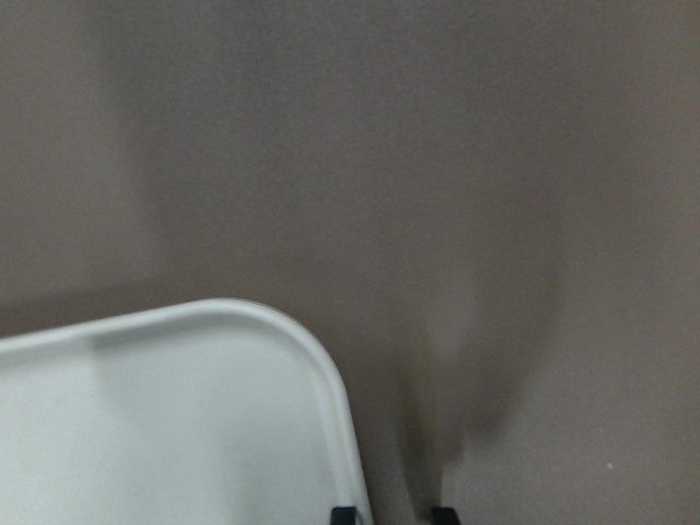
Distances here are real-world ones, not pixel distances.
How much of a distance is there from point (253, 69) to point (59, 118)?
56 millimetres

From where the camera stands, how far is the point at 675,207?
14.6cm

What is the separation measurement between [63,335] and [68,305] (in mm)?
11

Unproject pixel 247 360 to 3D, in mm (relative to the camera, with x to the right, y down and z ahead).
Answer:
(-30, 29, 147)

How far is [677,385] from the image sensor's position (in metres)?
0.156

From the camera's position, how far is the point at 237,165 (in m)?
0.142

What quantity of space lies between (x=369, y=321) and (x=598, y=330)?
0.069 metres

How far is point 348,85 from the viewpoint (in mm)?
139

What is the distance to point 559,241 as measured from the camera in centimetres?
14.7

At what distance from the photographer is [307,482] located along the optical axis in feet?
0.493

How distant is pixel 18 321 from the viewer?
150mm

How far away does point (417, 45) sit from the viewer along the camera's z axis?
13.8 centimetres

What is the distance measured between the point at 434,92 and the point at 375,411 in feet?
0.313

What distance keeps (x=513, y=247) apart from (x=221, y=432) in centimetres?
10.1

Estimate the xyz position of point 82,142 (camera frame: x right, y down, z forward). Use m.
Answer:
(-0.075, -0.033, 0.141)

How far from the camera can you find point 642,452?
0.524 feet

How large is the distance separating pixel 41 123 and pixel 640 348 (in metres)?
0.186

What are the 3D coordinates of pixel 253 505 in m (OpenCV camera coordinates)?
(-0.029, 0.073, 0.151)
